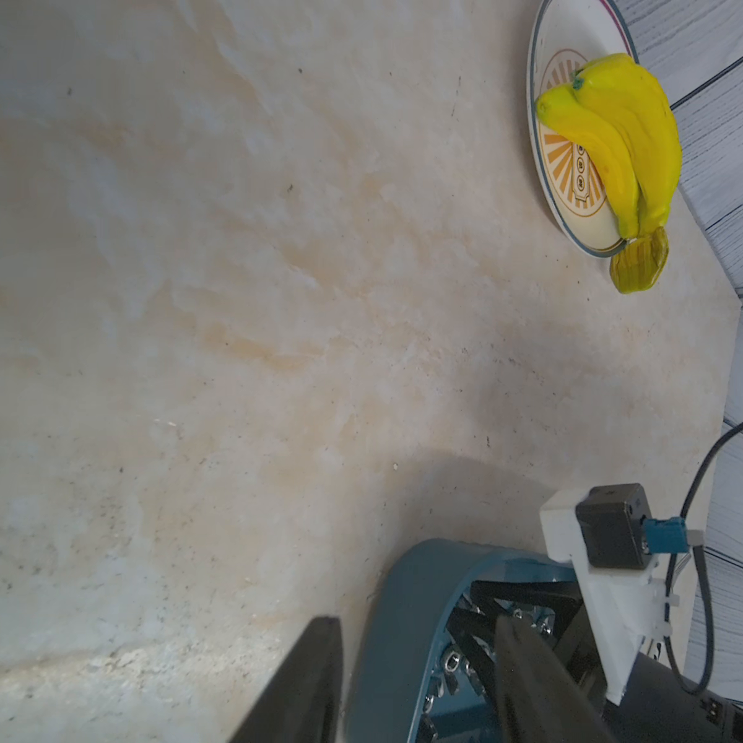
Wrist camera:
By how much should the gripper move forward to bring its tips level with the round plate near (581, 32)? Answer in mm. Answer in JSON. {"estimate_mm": 379}
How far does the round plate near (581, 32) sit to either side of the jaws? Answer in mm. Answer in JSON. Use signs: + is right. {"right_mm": 151}
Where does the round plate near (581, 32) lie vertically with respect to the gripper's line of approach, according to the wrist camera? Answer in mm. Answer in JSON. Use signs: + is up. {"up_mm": 180}
